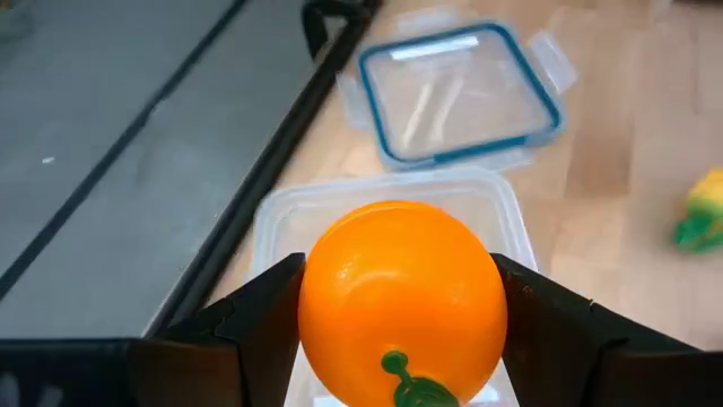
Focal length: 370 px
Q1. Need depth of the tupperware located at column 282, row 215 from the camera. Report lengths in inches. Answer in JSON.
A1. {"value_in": 10.1}

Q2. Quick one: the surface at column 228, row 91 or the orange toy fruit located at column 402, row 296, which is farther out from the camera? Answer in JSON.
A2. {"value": "surface at column 228, row 91"}

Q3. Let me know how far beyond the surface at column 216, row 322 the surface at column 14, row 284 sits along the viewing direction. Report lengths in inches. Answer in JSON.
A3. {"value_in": 43.9}

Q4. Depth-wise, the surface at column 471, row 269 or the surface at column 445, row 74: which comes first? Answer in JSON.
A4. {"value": "surface at column 471, row 269"}

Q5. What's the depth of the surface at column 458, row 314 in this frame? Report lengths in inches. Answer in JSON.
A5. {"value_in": 3.0}

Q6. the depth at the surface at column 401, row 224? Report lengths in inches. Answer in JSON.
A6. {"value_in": 3.5}

